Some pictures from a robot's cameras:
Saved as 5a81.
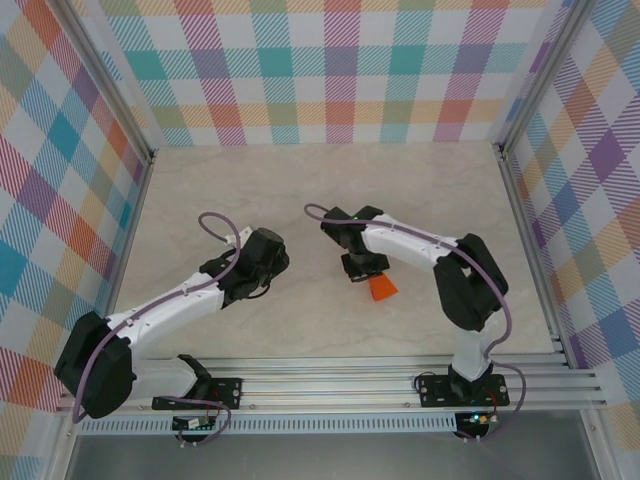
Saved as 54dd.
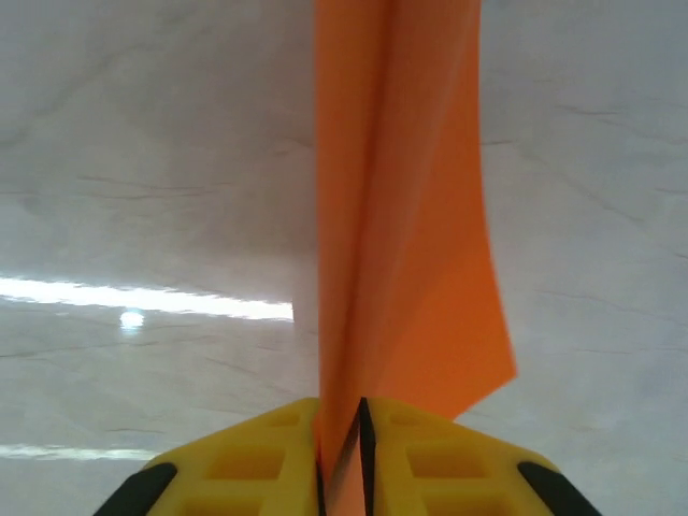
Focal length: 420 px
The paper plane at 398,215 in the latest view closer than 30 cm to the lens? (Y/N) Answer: Y
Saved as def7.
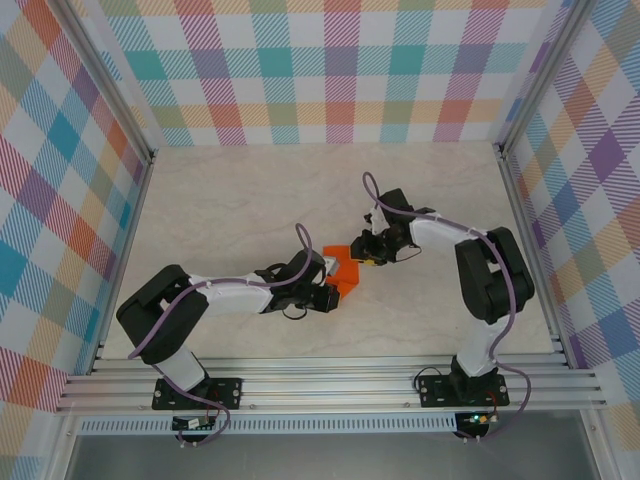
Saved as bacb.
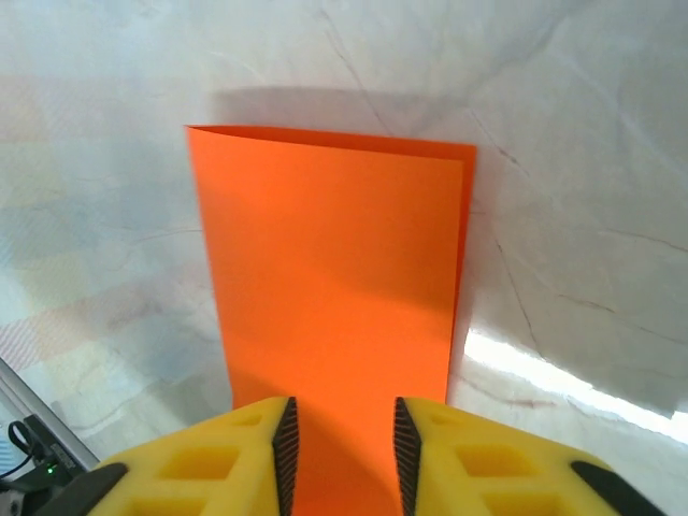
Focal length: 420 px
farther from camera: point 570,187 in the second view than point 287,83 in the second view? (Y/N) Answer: Y
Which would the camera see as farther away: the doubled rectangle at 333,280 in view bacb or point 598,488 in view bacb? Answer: The doubled rectangle at 333,280 in view bacb
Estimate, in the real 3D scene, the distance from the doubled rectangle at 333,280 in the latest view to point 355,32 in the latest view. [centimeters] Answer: Approximately 6.7 cm
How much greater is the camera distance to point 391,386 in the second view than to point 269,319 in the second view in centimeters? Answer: Approximately 2.2 cm
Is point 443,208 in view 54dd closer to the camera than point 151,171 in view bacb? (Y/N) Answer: Y
